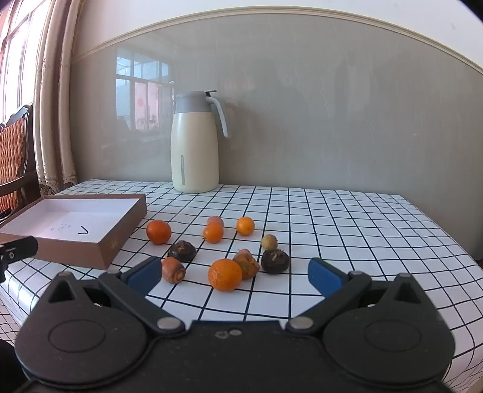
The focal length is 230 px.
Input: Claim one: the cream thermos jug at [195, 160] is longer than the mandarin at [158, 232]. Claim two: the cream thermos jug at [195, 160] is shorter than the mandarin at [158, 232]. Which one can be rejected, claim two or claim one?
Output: claim two
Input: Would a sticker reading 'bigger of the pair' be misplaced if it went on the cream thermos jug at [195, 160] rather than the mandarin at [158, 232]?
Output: no
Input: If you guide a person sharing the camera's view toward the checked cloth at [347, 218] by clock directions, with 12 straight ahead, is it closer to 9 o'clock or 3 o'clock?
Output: 3 o'clock
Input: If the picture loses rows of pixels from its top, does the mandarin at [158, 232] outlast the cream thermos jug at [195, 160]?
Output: yes
